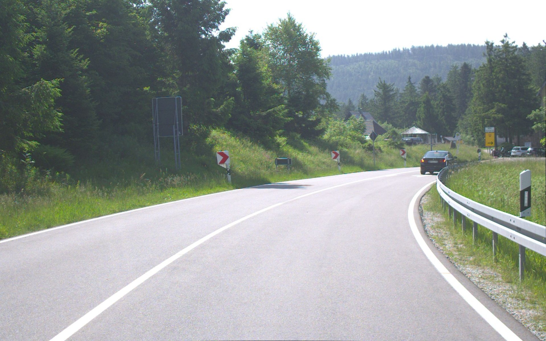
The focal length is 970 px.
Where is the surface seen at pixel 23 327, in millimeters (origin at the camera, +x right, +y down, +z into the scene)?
(-2133, 1371, 8388)

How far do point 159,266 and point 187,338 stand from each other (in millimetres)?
4754

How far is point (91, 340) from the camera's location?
25.5 ft

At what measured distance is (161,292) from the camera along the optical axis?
33.9 feet

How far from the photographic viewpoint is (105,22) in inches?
1621

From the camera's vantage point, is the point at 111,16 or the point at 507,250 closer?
the point at 507,250

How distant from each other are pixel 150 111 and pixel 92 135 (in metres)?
7.90

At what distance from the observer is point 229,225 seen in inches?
762

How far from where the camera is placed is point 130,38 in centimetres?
4404

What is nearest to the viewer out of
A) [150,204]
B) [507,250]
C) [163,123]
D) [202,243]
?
[507,250]

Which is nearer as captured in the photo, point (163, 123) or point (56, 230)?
point (56, 230)

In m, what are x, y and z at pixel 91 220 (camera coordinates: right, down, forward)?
(-3.98, 1.19, 21.56)

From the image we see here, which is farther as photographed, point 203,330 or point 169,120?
point 169,120

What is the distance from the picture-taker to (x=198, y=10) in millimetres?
47877

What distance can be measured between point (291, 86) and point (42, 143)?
47075mm

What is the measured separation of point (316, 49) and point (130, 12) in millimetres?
38774

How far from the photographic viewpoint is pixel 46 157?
115 feet

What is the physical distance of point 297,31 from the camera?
259ft

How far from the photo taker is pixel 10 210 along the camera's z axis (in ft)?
64.5

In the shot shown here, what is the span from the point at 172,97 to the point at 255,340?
39.1m

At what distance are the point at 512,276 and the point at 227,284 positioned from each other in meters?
3.68

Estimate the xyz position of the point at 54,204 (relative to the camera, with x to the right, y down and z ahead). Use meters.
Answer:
(-4.82, 0.82, 21.67)

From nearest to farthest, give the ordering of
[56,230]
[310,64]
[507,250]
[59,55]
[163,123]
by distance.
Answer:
[507,250] → [56,230] → [59,55] → [163,123] → [310,64]
